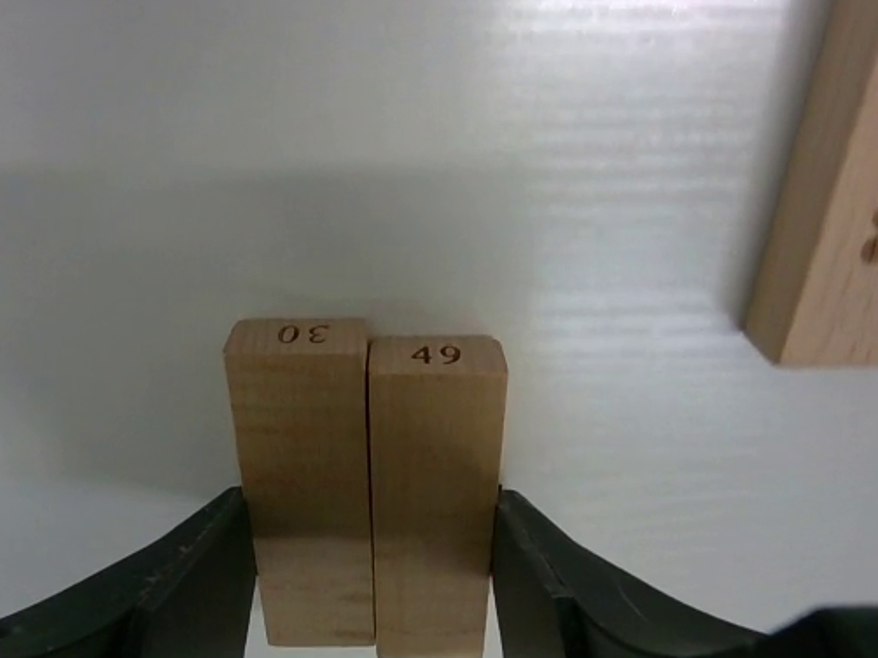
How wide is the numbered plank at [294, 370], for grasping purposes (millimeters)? 24 mm
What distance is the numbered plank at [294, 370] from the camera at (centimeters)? 11.9 cm
